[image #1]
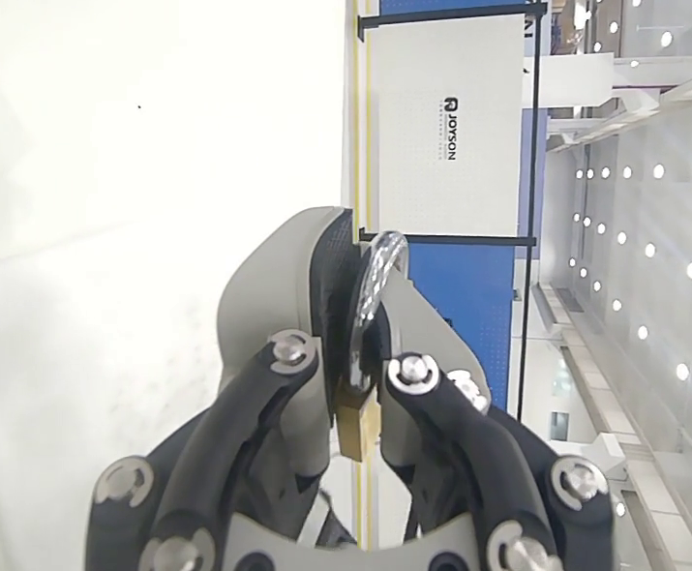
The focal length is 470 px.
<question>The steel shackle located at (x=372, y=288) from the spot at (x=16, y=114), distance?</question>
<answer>180 millimetres</answer>
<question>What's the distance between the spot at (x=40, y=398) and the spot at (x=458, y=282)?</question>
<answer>2977 millimetres</answer>
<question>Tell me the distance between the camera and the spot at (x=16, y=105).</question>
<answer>191 millimetres</answer>
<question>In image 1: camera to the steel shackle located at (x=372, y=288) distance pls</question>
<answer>119 millimetres</answer>
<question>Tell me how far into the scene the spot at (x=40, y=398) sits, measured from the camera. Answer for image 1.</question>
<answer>223 millimetres</answer>
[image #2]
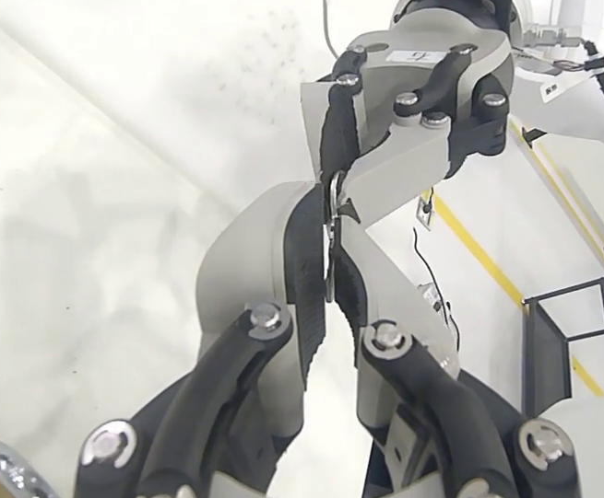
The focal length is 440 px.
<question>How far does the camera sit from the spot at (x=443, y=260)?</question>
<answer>1948 millimetres</answer>
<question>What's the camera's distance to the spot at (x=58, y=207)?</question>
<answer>197 millimetres</answer>
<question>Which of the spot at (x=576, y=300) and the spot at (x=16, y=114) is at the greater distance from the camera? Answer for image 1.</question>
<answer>The spot at (x=576, y=300)</answer>
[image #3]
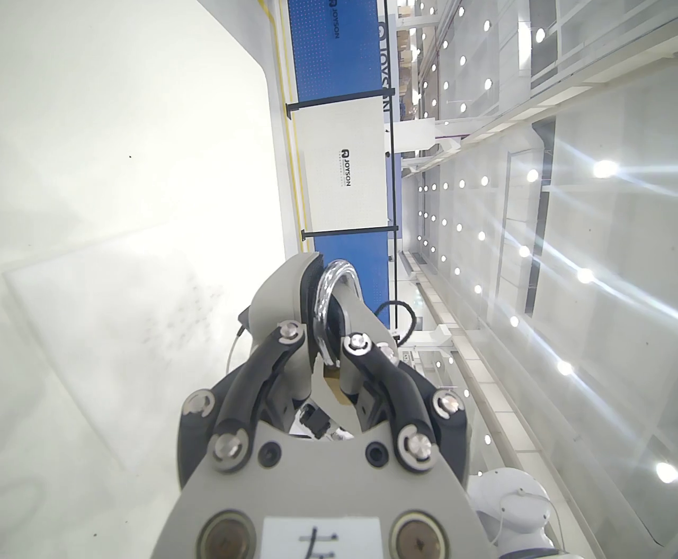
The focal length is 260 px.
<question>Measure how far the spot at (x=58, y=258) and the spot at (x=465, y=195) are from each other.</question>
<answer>6341 millimetres</answer>
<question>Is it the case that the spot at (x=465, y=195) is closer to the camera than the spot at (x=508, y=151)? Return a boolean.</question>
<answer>False</answer>
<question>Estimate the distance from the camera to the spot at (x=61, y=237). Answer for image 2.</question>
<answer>195 millimetres</answer>
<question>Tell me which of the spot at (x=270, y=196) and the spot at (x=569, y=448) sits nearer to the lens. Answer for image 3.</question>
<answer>The spot at (x=270, y=196)</answer>
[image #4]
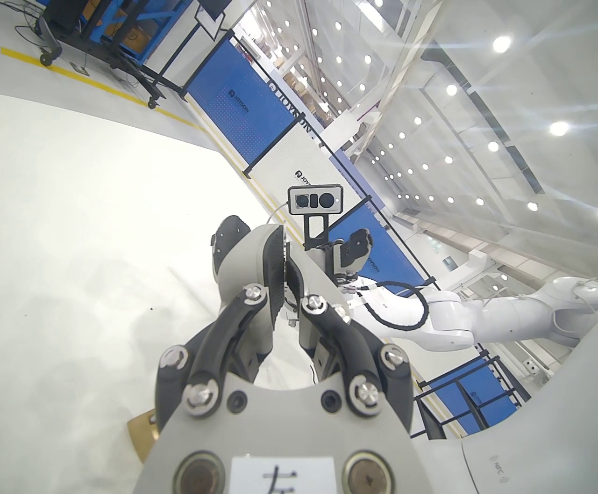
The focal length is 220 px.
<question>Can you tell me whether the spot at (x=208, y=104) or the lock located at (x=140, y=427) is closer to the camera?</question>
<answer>The lock located at (x=140, y=427)</answer>
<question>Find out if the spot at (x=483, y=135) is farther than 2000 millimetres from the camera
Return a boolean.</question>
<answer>True</answer>
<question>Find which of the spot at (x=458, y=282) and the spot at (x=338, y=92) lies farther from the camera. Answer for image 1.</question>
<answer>The spot at (x=458, y=282)</answer>
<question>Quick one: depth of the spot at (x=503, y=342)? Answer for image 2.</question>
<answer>2110 millimetres</answer>
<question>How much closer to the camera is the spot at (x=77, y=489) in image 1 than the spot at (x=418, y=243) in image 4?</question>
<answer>5618 millimetres</answer>
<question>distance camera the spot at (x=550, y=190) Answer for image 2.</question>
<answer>3519 millimetres</answer>
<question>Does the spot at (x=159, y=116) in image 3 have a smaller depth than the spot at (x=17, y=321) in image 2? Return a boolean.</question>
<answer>False</answer>
